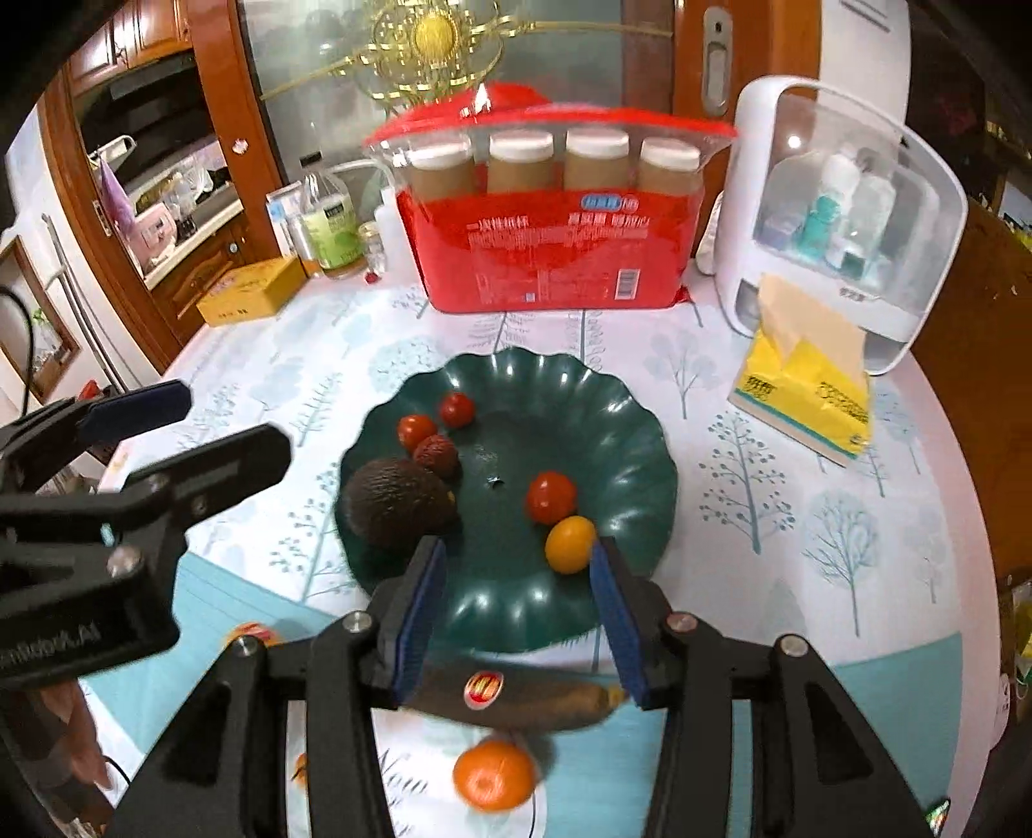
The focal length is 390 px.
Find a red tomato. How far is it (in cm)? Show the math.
Position in the image: (553, 493)
Edges: (551, 471), (551, 524)
Span in the image = 524 - 471 = 53 px
True span ≈ 3.4 cm
Depth = focal length × true span / span in the image = 390 × 3.4 / 53 = 25.0 cm
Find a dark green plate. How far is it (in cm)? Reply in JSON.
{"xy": [546, 414], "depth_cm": 31.2}
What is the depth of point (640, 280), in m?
0.36
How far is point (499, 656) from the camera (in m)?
0.22
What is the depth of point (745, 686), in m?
0.06
